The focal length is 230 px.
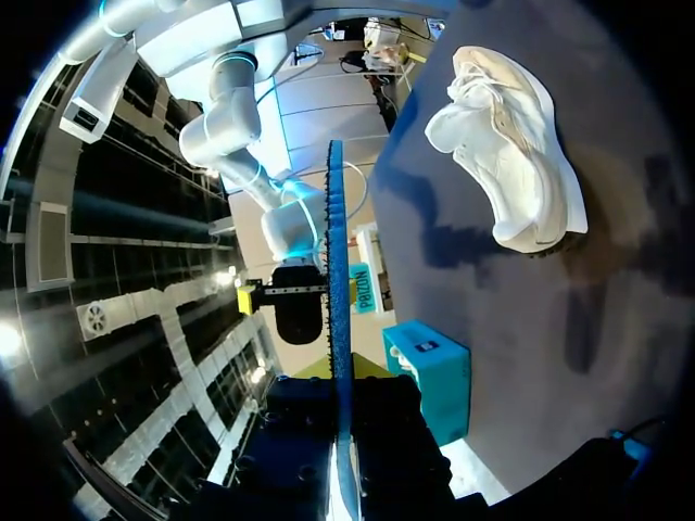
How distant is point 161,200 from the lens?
403.7 centimetres

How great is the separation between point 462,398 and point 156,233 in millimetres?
5832

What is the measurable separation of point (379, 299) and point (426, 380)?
4.803ft

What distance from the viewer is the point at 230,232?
22.048 ft

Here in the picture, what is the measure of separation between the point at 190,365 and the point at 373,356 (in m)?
4.435

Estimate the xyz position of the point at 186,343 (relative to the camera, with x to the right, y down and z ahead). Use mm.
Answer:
(-3766, 1836, 4250)

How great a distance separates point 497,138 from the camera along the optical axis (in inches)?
7.94

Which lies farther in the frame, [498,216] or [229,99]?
[229,99]

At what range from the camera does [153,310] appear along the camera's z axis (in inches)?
136.75

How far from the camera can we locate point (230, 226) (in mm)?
6282

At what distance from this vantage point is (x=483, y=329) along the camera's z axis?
0.397 metres

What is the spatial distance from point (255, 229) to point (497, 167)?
2319mm

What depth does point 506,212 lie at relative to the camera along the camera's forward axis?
20.3 cm

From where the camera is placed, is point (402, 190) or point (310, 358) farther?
point (310, 358)

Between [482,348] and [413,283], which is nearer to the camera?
[482,348]

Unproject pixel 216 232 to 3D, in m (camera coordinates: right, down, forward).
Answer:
(-3.898, -1.000, 6.123)

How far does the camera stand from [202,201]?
5.773m

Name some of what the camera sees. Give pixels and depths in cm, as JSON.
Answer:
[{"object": "insole", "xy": [338, 282], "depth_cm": 8.4}]
